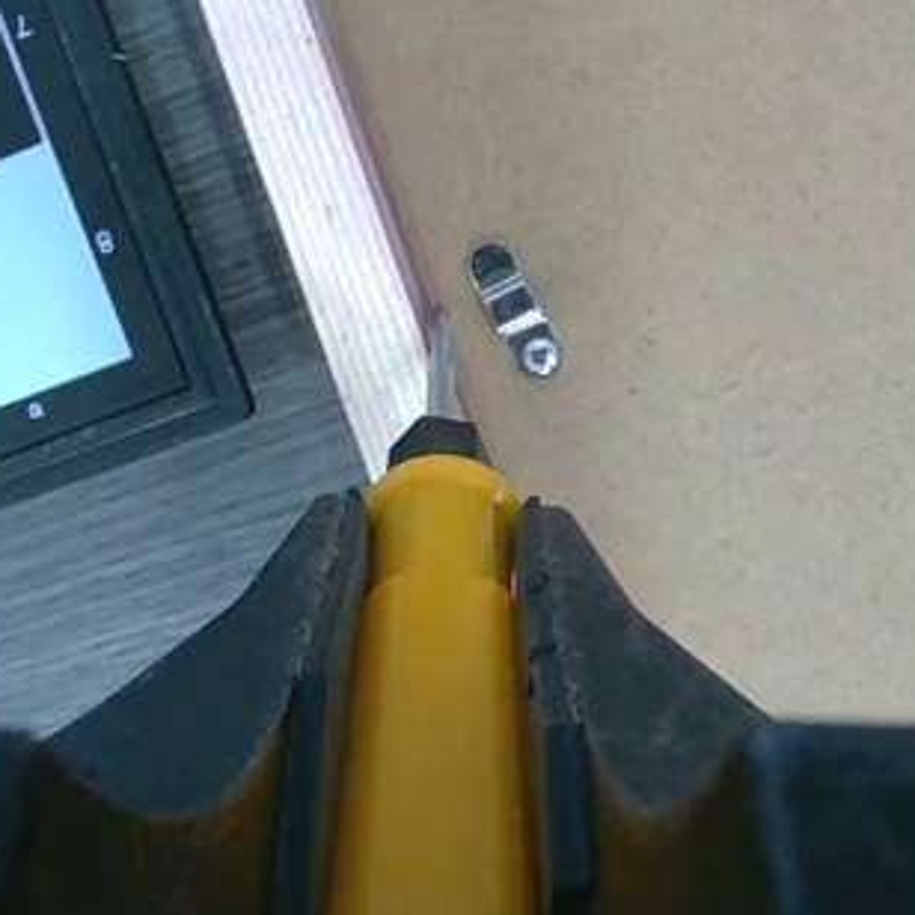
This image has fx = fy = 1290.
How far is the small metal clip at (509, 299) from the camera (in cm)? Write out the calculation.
True span ≈ 2.3 cm
Endpoints: (483, 244), (545, 376)
Span in pixels = √((545 - 483)² + (376 - 244)²) = 146 px
Distance = focal length × true span / span in pixels = 1290 × 2.3 / 146 = 20.3 cm
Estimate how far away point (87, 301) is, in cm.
20.1
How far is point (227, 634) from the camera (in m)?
0.10
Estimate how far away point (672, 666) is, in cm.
9.2
